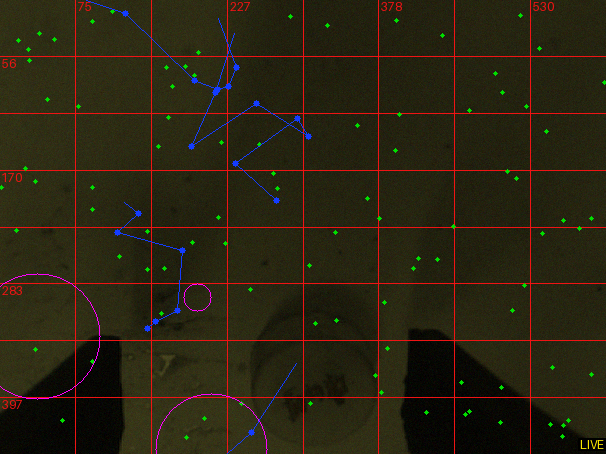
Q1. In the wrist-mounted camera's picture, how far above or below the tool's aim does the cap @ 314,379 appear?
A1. down: 0.1 in

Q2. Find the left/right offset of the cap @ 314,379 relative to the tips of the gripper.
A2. right: 0.4 in

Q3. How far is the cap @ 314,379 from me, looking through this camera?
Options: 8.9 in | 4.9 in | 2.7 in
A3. 4.9 in

